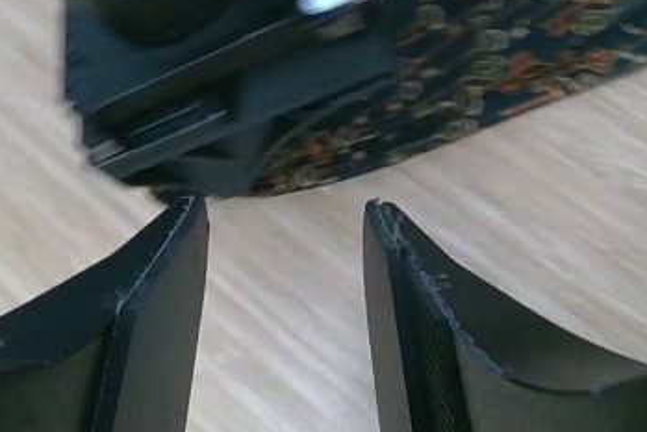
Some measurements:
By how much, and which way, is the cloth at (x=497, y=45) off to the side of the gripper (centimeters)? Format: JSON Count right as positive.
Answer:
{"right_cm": 8}
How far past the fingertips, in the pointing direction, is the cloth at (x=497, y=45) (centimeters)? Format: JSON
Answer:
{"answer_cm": 13}
